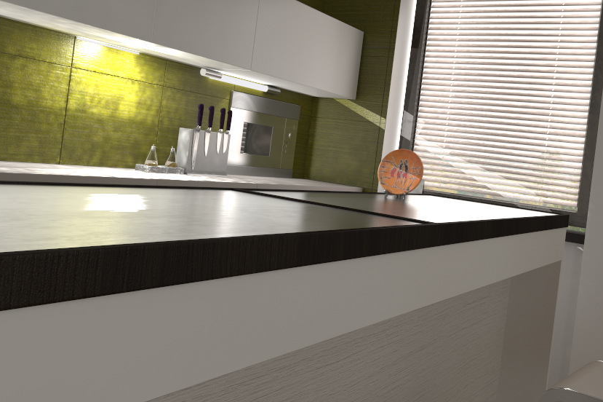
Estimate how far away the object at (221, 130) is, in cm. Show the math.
Edge pixels: (222, 108), (219, 154)
Real size ≈ 23.7 cm
Size in pixels = √((222 - 219)² + (154 - 108)²) = 46 px
Focal length ≈ 650 px
Distance from the camera = focal length · real size / size in pixels = 650 · 23.7 / 46 = 334.9 cm
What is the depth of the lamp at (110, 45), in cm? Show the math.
Edge pixels: (75, 37), (139, 53)
Real size ≈ 29.3 cm
Size in pixels = √((139 - 75)² + (53 - 37)²) = 66 px
Distance from the camera = focal length · real size / size in pixels = 650 · 29.3 / 66 = 288.6 cm
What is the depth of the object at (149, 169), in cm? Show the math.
Edge pixels: (135, 167), (166, 169)
Real size ≈ 14.8 cm
Size in pixels = √((166 - 135)² + (169 - 167)²) = 31 px
Distance from the camera = focal length · real size / size in pixels = 650 · 14.8 / 31 = 310.3 cm
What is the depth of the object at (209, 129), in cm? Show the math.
Edge pixels: (209, 106), (207, 156)
Real size ≈ 25.5 cm
Size in pixels = √((209 - 207)² + (156 - 106)²) = 50 px
Distance from the camera = focal length · real size / size in pixels = 650 · 25.5 / 50 = 331.5 cm
